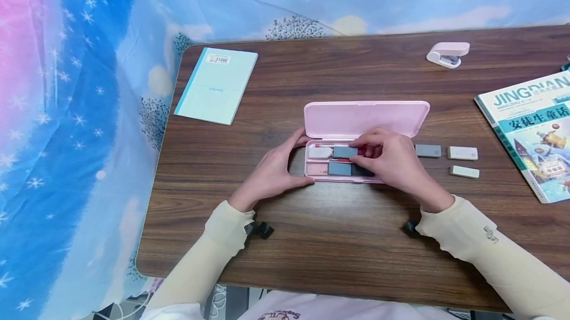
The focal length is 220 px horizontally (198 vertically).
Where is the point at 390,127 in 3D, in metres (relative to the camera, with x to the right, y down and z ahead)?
(0.182, -0.068, 0.398)

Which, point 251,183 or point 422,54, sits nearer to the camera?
point 251,183

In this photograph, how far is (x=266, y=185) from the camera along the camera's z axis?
1.184 feet

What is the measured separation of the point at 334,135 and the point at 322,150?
0.131 feet

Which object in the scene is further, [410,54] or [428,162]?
[410,54]

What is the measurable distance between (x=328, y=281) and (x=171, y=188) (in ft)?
1.201

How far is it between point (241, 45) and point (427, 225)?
0.578 metres

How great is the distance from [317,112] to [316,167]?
4.60 inches

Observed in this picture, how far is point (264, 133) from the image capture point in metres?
0.477

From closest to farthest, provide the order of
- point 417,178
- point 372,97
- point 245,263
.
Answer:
point 417,178 < point 245,263 < point 372,97

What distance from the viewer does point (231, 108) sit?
494 mm

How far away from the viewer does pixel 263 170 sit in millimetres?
369

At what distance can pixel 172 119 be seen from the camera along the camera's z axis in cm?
51.3

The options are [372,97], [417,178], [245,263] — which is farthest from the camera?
[372,97]

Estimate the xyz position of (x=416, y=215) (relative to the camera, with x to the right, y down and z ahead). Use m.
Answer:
(0.226, 0.107, 0.396)

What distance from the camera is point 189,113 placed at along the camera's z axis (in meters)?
0.506

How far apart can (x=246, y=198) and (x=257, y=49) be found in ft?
1.359

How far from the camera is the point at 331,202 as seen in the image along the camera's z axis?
424mm

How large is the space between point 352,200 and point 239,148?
0.848 ft

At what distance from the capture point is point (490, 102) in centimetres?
42.5

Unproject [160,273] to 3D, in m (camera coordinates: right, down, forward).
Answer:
(-0.248, 0.242, 0.431)

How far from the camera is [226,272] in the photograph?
41.8cm

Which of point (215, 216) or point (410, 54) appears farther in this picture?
point (410, 54)
